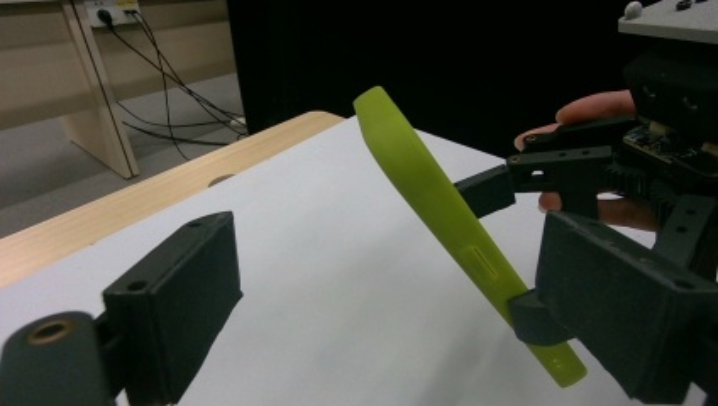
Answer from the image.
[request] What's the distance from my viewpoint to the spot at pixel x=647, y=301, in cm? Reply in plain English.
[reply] The spot at pixel x=647, y=301 lies at roughly 6.1 cm from the camera.
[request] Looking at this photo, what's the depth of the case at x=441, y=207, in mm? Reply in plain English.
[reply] Seen from the camera, the case at x=441, y=207 lies at a depth of 112 mm.
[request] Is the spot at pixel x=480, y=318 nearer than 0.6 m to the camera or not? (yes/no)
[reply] yes
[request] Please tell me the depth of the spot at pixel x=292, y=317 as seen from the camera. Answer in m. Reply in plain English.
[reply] In camera coordinates, the spot at pixel x=292, y=317 has a depth of 0.267 m.
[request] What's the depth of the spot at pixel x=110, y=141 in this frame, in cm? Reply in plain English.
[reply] The spot at pixel x=110, y=141 sits 146.8 cm from the camera.
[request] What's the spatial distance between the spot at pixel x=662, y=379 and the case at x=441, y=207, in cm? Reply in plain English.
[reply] From the spot at pixel x=662, y=379 to the case at x=441, y=207 it is 6.4 cm.
